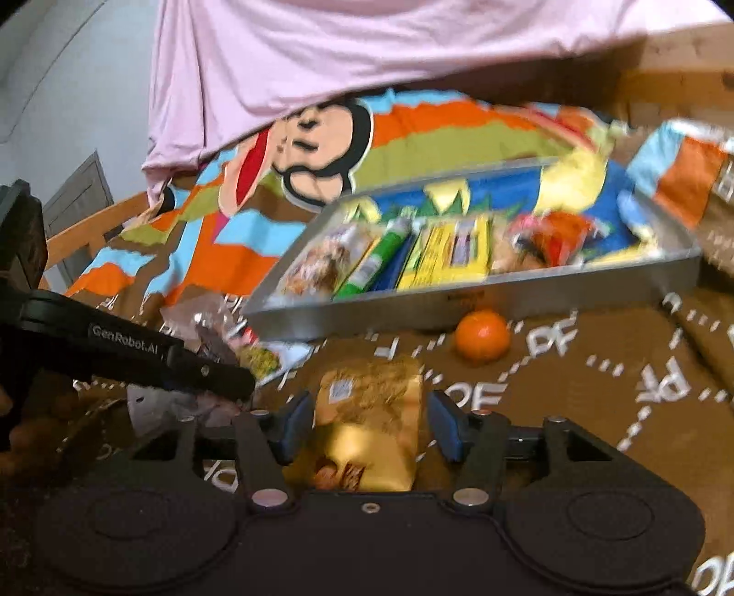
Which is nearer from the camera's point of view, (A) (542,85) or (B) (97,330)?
(B) (97,330)

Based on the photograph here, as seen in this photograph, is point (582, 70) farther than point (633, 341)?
Yes

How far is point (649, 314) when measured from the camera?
0.16m

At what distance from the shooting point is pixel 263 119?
2.039 ft

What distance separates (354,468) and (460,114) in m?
0.51

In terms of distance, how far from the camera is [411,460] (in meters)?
0.11

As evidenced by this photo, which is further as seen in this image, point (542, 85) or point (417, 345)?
point (542, 85)

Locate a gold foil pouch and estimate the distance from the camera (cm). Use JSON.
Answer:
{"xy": [367, 413], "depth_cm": 13.0}

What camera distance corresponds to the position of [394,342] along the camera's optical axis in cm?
22.4

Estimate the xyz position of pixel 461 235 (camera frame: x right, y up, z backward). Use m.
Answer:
(0.069, 0.061, -0.250)

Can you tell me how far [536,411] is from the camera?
132mm

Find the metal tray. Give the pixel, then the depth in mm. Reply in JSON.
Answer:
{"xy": [505, 293], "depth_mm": 193}

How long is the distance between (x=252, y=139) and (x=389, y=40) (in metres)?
0.34

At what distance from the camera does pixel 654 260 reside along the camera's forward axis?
0.488 ft

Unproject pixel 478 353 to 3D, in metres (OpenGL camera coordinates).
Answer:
(0.061, -0.022, -0.187)

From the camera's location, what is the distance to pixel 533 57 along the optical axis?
1.314ft

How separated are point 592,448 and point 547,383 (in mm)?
86

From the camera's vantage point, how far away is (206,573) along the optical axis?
35mm

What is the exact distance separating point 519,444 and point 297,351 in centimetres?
20.7
